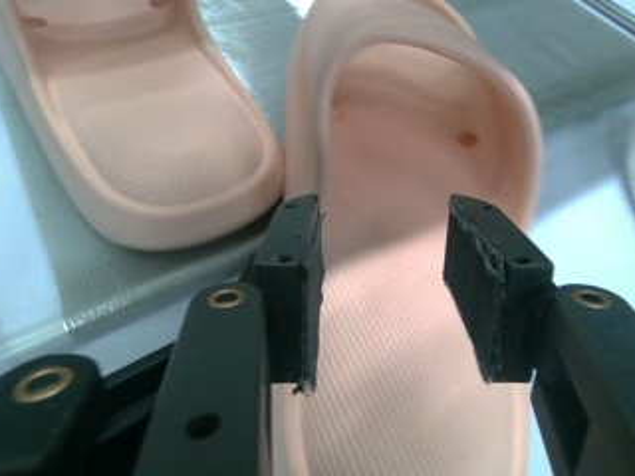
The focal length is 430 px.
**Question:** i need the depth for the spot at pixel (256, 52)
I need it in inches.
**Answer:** Estimated at 10.7 in.

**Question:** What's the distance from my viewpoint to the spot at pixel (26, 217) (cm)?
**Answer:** The camera is 19.3 cm from the spot at pixel (26, 217).

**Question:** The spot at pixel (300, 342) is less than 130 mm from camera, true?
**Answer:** yes

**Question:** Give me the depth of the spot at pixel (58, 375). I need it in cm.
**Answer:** The depth is 6.2 cm.

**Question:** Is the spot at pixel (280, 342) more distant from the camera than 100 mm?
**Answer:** no

